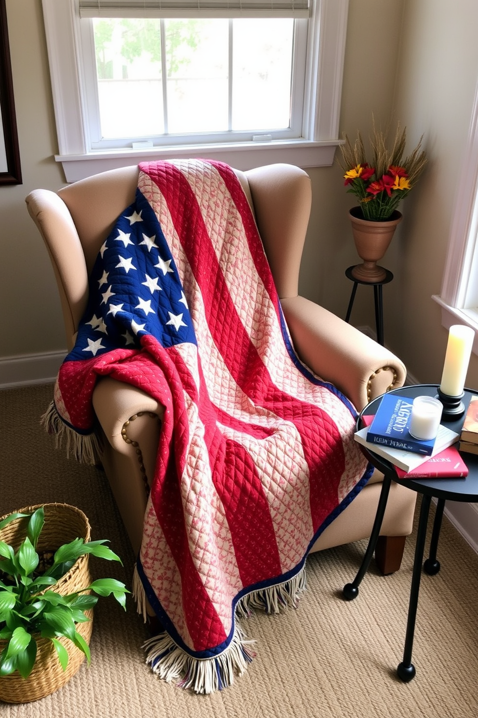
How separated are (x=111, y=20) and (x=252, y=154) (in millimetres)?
684

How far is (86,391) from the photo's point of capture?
1.57m

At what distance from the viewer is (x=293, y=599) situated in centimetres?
171

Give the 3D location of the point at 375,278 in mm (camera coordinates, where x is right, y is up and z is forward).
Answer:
(508, 299, 2396)

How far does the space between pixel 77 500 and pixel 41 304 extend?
88 cm

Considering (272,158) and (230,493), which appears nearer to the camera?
(230,493)

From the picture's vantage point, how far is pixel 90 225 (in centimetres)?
191

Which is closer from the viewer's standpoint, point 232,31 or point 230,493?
point 230,493

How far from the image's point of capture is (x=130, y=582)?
5.89 ft

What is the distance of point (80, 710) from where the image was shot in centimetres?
147

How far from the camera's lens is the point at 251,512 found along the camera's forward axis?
5.02 feet

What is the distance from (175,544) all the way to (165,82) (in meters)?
1.70

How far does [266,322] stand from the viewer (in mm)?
1964

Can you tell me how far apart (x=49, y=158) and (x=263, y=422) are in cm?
132

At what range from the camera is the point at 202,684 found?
151 centimetres

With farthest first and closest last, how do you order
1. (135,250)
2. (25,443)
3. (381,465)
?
(25,443)
(135,250)
(381,465)

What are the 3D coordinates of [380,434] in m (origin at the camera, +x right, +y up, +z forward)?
(0.31, -0.16, 1.42)

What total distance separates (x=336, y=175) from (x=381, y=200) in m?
0.42

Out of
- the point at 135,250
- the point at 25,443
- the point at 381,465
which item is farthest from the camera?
the point at 25,443

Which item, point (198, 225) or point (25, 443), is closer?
point (198, 225)

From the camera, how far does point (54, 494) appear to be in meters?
2.08

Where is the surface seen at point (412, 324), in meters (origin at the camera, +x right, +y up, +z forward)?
(0.67, 0.13, 2.49)

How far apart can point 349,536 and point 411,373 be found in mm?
965
